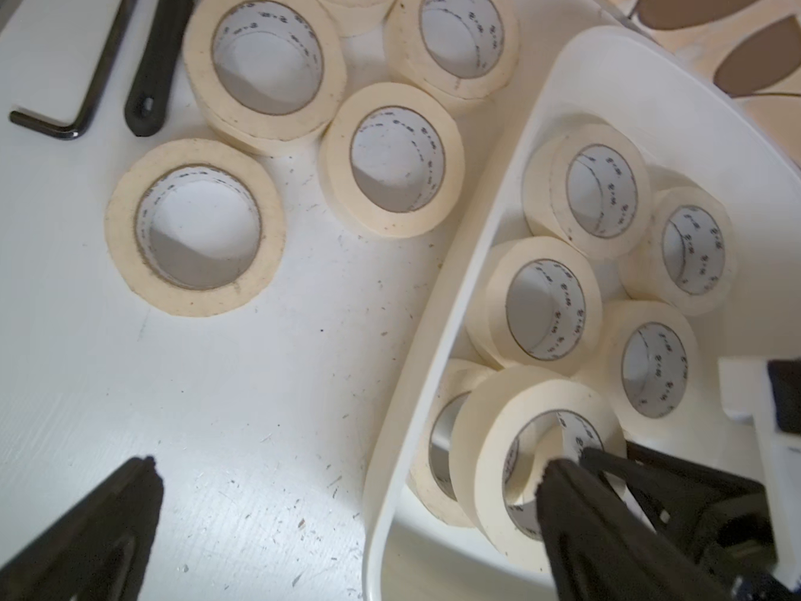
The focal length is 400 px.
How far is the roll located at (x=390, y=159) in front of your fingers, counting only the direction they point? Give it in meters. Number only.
0.283
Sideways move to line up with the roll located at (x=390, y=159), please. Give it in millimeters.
right by 35
